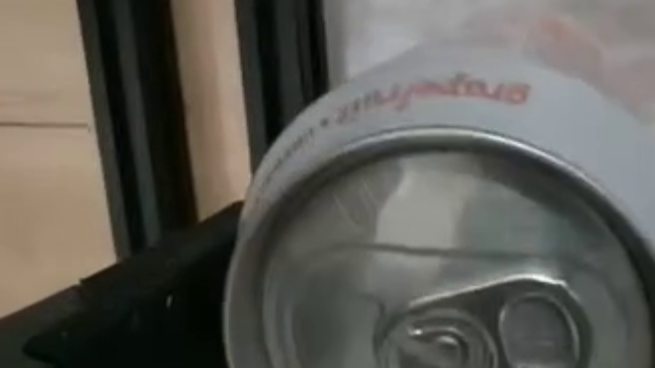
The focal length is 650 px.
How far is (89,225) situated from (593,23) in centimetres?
19.8

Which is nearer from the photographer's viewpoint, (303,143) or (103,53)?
(303,143)

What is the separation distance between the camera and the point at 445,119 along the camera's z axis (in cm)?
7.4

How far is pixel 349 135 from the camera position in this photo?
0.257 ft

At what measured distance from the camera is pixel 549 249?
7.4 cm

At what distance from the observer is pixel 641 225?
0.071 meters

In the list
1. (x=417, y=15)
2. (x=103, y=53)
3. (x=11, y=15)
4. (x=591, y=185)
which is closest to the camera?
(x=591, y=185)

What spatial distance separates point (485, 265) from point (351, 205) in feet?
0.058

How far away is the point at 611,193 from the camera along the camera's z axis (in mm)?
71

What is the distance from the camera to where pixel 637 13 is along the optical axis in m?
0.167

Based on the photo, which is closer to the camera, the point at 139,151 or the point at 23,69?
the point at 139,151

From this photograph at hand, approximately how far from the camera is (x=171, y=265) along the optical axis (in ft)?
0.281

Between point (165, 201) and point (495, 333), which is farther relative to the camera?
point (165, 201)

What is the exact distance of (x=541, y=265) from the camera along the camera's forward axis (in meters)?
0.075

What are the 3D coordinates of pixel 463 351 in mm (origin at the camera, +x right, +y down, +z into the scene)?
(17, 21, 80)

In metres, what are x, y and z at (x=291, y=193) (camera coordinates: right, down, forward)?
(-0.004, 0.001, 0.081)

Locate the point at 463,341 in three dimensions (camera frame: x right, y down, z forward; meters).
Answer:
(0.017, 0.019, 0.080)

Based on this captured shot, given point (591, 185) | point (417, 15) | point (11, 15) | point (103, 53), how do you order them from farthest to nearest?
point (11, 15)
point (103, 53)
point (417, 15)
point (591, 185)

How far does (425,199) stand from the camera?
3.02 inches

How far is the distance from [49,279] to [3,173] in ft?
0.150

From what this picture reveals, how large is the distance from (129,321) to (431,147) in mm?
37

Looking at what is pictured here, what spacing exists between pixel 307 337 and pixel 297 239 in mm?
13

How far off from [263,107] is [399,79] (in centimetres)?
13.0
